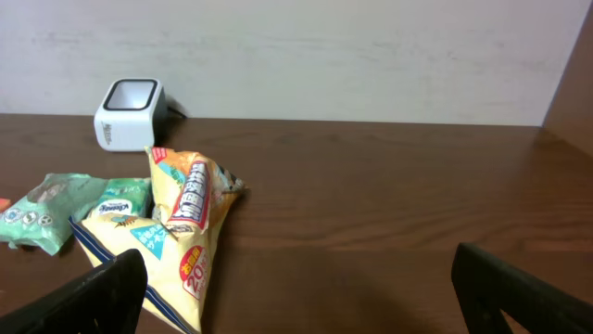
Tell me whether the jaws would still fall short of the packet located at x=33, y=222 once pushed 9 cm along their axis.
yes

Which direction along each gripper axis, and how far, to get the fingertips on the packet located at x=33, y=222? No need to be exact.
left 0.25 m, down 0.10 m, forward 0.17 m

